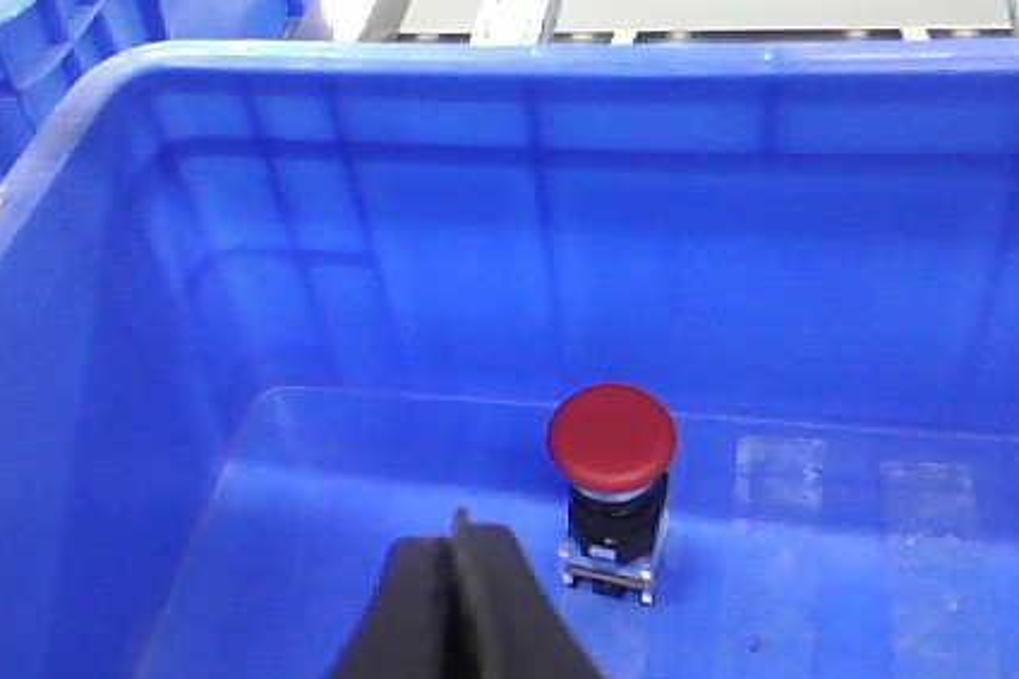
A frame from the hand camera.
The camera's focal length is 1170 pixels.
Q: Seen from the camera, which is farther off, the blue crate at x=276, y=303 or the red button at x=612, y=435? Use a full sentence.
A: Given the blue crate at x=276, y=303 and the red button at x=612, y=435, the farther one from the lens is the blue crate.
